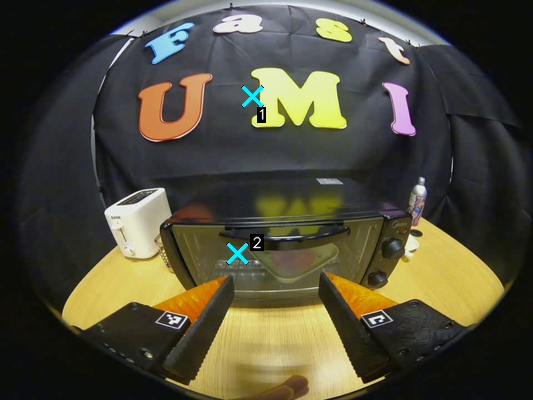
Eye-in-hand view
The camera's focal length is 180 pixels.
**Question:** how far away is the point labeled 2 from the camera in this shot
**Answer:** 192 mm

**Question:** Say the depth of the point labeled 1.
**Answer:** 473 mm

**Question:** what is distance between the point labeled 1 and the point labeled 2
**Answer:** 524 mm

